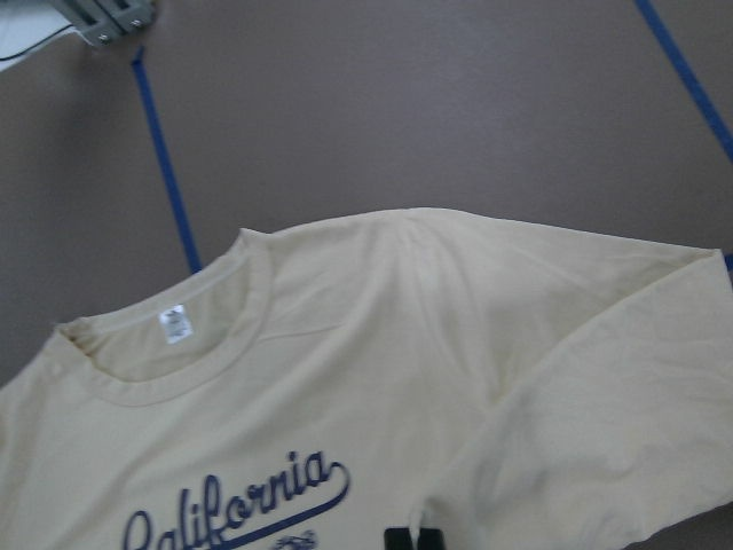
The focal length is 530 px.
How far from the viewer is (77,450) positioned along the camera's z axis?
40.5 cm

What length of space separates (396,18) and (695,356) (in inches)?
13.16

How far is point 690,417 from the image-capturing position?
0.932 ft

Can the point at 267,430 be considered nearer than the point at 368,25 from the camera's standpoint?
Yes

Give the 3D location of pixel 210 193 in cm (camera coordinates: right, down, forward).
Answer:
(-12.9, -6.6, 43.4)

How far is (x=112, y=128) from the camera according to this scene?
0.46m

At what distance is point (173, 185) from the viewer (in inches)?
17.40

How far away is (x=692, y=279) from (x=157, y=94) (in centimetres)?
43.8

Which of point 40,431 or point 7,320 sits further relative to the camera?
point 7,320

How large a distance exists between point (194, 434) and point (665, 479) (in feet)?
1.00

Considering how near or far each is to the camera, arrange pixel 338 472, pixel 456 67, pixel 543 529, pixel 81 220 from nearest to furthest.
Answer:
pixel 543 529, pixel 338 472, pixel 456 67, pixel 81 220

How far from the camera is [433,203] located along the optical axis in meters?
0.40

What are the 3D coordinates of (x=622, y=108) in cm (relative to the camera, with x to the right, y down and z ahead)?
(18.7, -12.1, 38.8)

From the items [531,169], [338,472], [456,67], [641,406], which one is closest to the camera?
[641,406]

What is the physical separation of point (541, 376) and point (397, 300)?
0.416ft

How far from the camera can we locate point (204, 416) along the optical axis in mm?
393

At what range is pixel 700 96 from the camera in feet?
1.24

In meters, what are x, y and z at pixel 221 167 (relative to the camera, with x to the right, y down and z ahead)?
(-0.121, -0.087, 0.437)

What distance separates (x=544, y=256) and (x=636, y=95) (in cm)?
13.9

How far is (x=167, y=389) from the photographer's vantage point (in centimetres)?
40.3

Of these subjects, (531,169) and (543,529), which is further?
(531,169)

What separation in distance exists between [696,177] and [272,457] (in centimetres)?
35.7

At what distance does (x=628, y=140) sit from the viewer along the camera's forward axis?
0.38 metres
